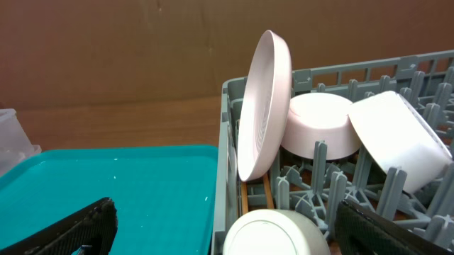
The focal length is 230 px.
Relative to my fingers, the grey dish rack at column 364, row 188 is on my right.
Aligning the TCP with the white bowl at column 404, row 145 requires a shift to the right.
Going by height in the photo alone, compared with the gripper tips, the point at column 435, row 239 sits lower.
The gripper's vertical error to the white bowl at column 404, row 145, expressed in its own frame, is 3.4 cm down.
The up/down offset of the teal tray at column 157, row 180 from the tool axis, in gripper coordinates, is 16.1 cm down.
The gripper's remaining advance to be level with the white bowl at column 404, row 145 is 11.7 cm.
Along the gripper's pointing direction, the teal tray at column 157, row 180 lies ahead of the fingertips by 22.8 cm.
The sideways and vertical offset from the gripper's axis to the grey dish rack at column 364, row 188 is 16.8 cm right and 11.1 cm down.
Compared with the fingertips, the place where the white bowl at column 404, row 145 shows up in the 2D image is higher.
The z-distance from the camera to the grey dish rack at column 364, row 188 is 27.7 cm.
